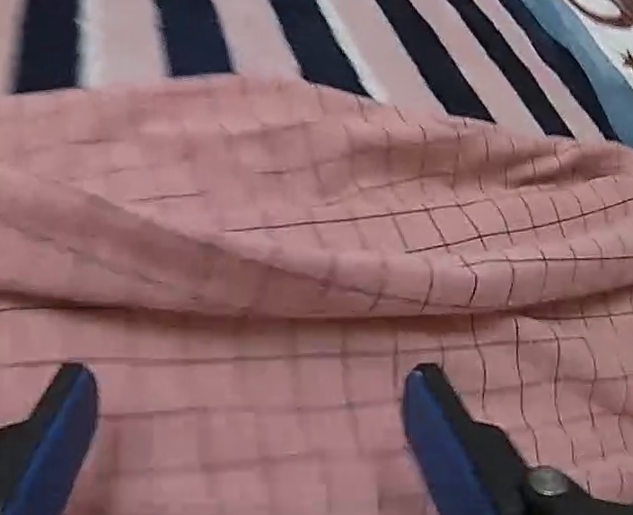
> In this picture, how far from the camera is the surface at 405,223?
21.0 centimetres.
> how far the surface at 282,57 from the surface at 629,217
19.2 centimetres.
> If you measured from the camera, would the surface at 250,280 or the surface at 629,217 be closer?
The surface at 250,280.
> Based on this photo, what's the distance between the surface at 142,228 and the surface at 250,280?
3.6 centimetres.
